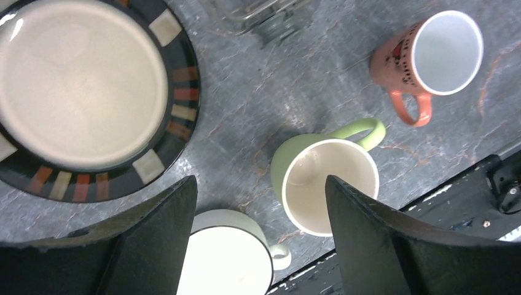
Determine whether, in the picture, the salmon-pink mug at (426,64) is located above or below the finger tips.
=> above
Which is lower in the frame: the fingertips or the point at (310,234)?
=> the point at (310,234)
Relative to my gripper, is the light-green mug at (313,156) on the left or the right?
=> right
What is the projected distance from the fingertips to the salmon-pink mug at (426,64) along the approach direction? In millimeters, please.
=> 146 millimeters
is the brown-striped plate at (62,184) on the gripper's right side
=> no
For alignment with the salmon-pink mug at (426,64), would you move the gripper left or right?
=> right
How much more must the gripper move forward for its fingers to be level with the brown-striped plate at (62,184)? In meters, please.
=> 0.056 meters
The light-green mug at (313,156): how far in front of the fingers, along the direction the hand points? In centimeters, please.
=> 10.9 centimeters
